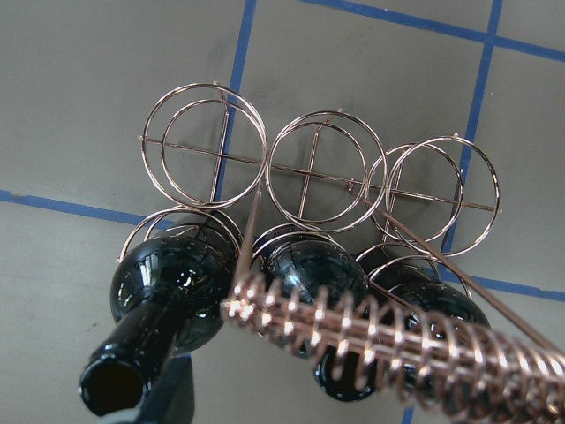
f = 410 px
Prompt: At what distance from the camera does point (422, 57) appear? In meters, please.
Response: 0.402 m.

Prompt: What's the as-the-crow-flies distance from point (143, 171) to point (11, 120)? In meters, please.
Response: 0.130 m.

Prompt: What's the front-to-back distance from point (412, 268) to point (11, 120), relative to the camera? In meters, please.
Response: 0.060 m.

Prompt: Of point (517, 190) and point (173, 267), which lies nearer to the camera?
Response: Point (173, 267).

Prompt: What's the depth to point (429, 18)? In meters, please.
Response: 0.400 m.

